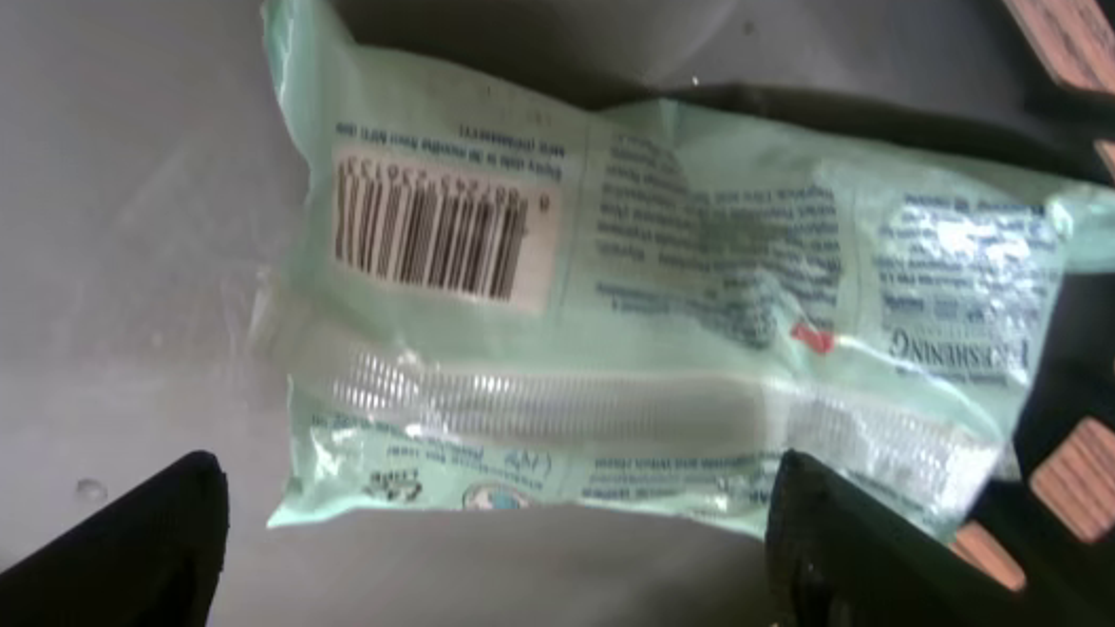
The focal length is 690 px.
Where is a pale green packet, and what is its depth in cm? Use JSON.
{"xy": [626, 298], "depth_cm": 8.8}
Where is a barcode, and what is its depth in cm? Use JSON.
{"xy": [444, 229], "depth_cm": 8.4}
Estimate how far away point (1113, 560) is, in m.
0.104
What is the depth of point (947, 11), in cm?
9.5
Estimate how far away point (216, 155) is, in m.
0.115
